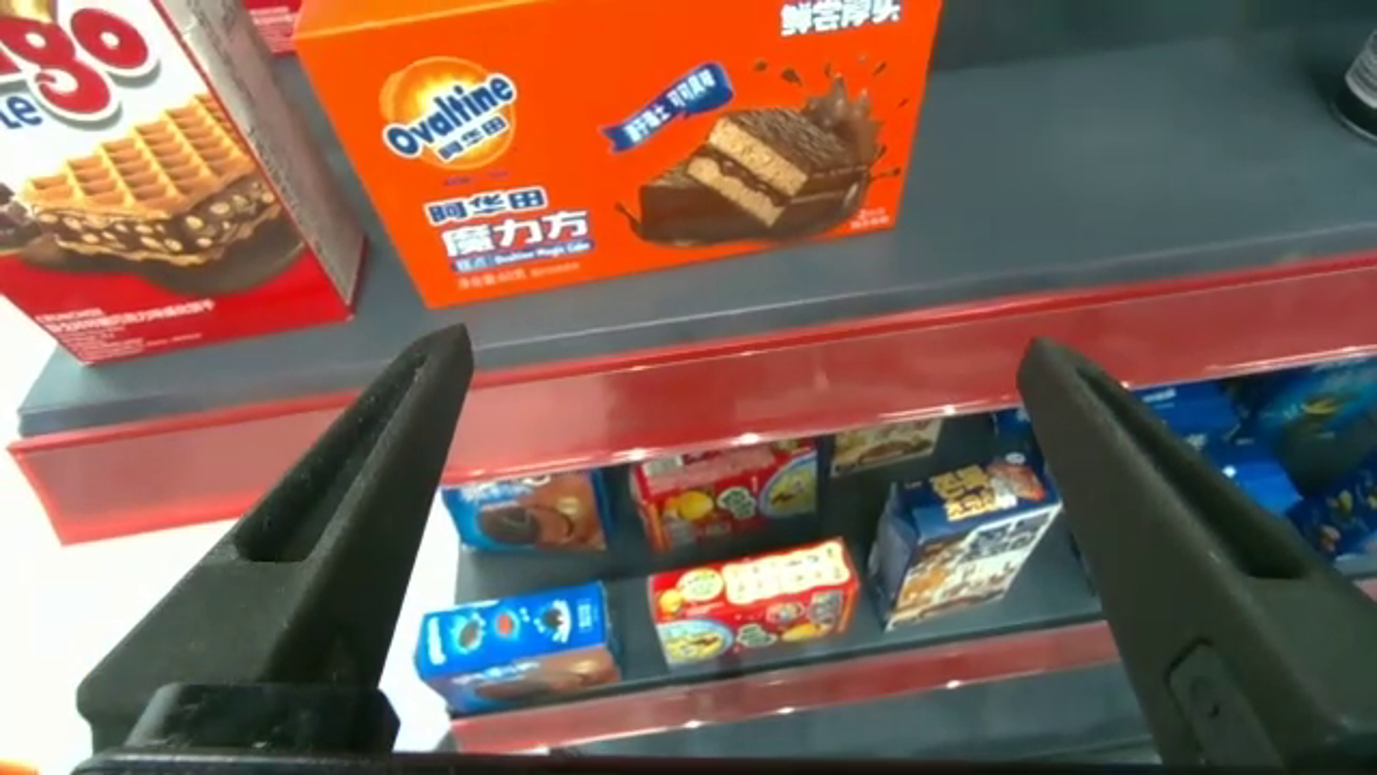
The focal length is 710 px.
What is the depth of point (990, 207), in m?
0.268
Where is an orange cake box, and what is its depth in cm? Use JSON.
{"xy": [590, 141], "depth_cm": 21.2}
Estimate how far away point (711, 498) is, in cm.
59.0
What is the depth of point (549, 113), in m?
0.203
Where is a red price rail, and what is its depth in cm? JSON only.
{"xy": [1141, 196], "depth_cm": 26.9}
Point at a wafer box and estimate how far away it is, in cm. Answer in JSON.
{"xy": [183, 237], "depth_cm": 21.9}
